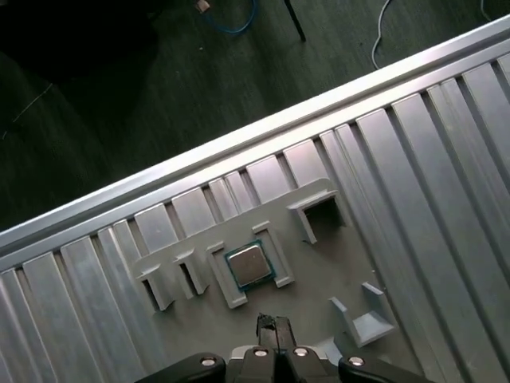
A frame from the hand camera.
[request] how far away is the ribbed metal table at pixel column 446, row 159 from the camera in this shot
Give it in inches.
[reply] About 12.3 inches.
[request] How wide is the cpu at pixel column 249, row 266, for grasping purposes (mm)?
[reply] About 34 millimetres.
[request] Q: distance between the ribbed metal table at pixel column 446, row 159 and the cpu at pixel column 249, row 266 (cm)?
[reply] About 22.2 centimetres.
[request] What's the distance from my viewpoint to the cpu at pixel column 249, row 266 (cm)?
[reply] About 28.5 centimetres.
